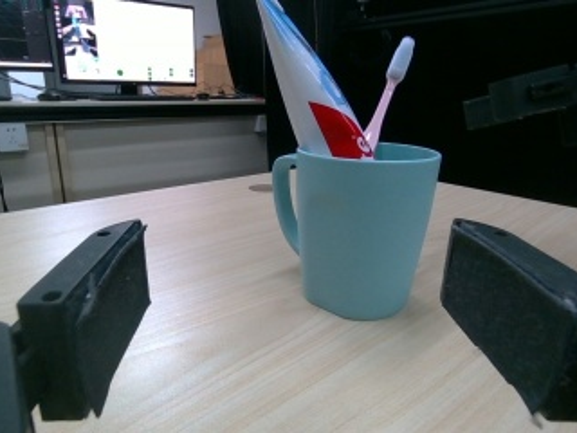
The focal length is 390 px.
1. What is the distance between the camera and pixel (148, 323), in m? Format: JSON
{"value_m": 0.231}
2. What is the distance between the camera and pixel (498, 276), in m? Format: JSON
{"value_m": 0.081}
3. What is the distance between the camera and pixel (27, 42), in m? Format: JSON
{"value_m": 1.410}
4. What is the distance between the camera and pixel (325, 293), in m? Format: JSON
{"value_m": 0.246}
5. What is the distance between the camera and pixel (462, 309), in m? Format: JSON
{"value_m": 0.093}
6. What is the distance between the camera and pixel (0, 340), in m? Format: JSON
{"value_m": 0.057}
